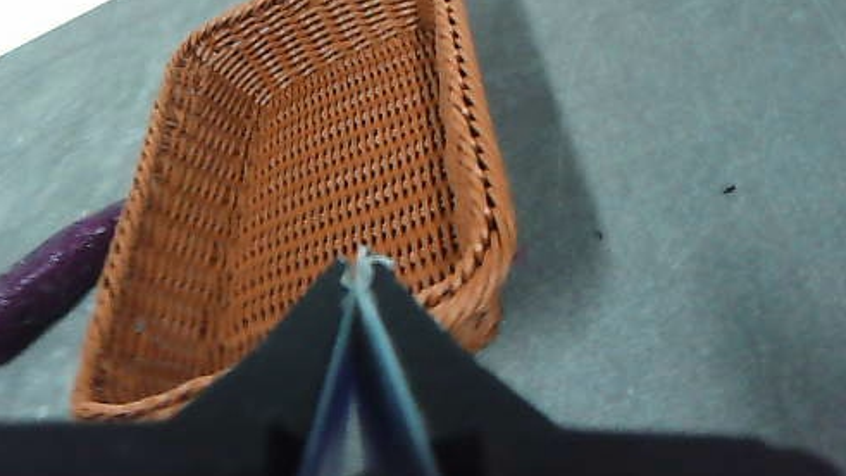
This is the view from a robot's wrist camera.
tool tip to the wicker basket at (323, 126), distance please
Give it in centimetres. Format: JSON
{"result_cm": 32.9}

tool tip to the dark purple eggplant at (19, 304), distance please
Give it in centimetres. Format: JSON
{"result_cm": 38.4}

